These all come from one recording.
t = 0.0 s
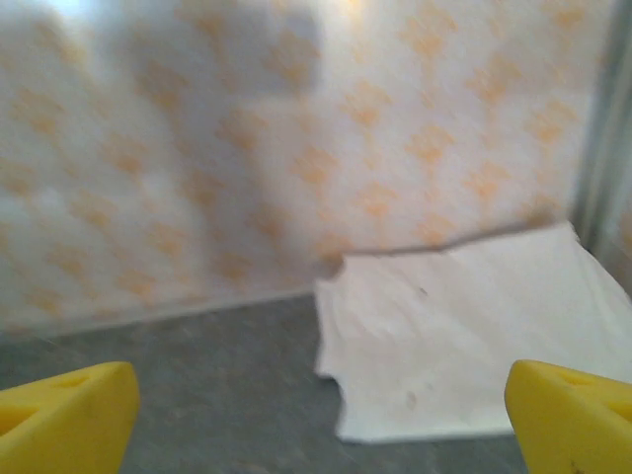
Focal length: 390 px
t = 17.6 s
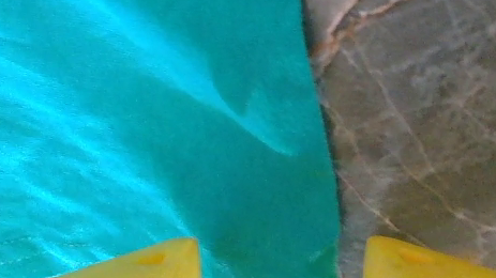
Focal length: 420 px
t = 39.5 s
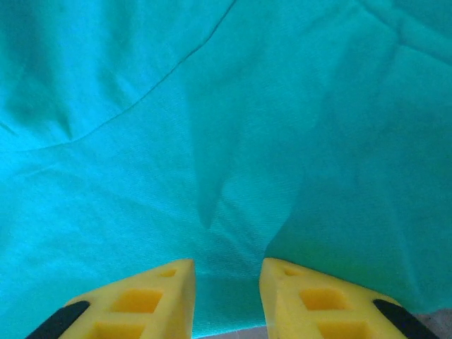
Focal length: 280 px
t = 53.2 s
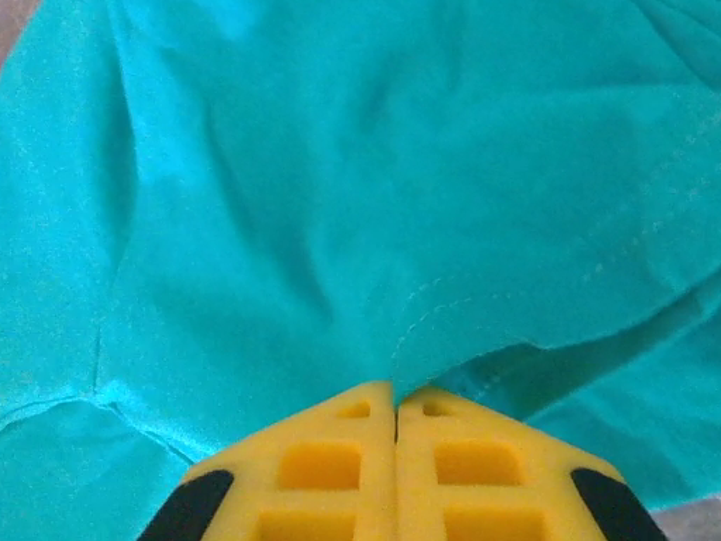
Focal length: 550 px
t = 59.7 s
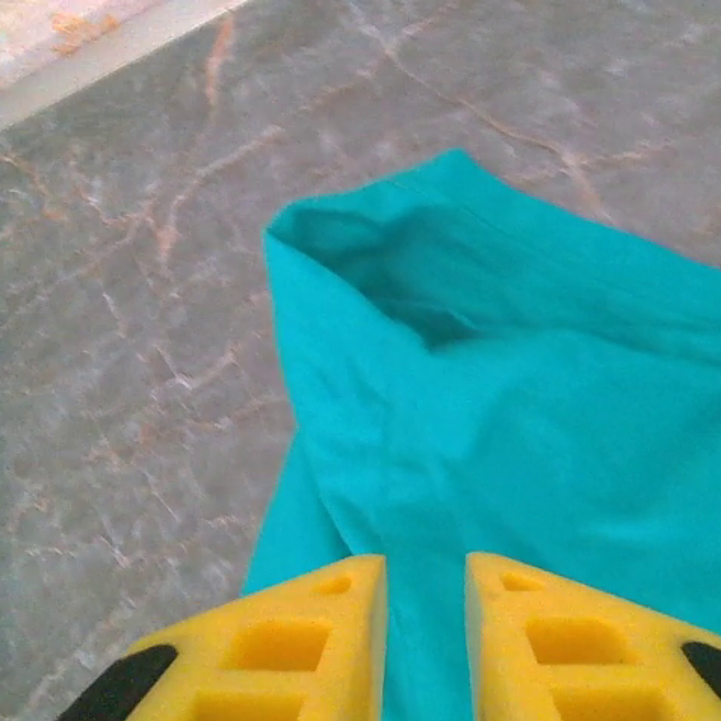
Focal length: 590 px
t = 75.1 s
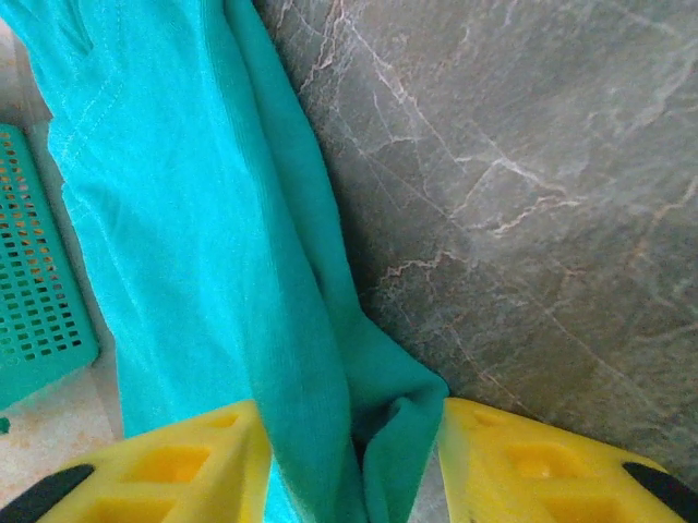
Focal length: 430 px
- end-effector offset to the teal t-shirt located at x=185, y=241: 2.4in left, 0.4in up and 2.8in forward
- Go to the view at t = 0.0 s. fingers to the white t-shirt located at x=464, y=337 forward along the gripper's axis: 9.6in
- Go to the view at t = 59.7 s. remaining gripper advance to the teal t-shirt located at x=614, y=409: 3.1in
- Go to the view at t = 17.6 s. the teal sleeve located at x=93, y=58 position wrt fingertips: 1.6in left, 1.6in up and 0.7in forward
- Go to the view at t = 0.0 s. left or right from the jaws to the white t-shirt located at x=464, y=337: right
